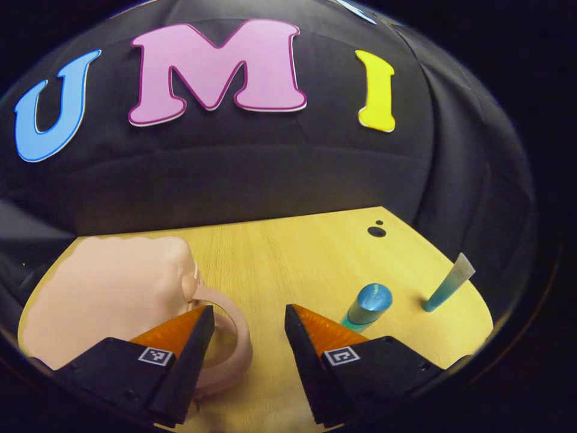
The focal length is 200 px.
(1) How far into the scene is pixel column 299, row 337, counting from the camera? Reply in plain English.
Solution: I'd estimate 9.5 cm.
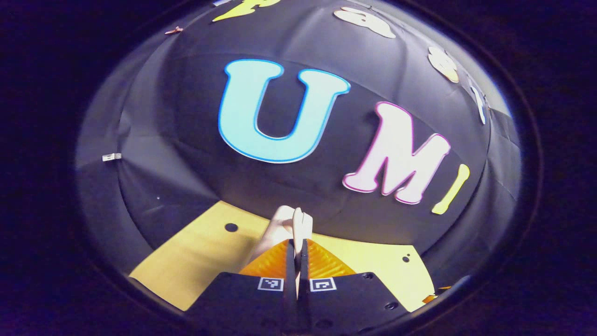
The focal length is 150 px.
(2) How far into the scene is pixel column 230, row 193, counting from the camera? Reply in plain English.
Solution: I'd estimate 48.7 cm.
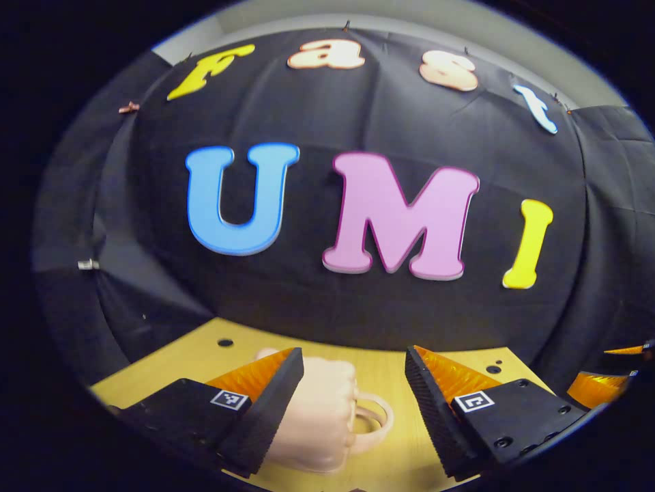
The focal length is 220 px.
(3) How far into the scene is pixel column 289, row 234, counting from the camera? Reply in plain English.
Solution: I'd estimate 48.3 cm.
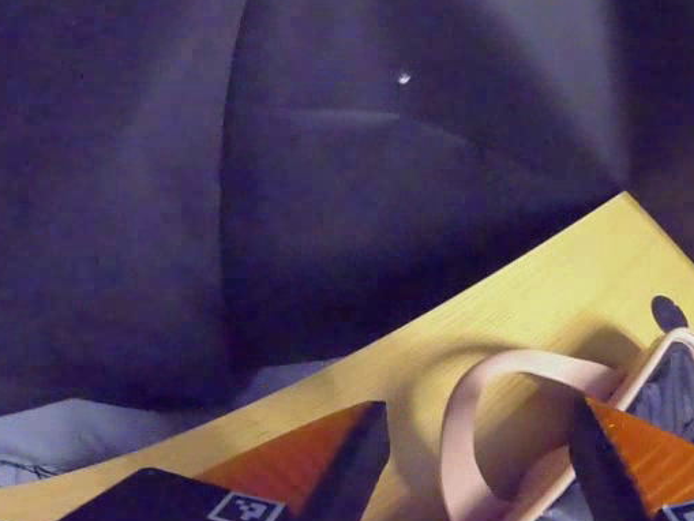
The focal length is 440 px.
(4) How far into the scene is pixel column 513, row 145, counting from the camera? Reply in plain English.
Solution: I'd estimate 38.6 cm.
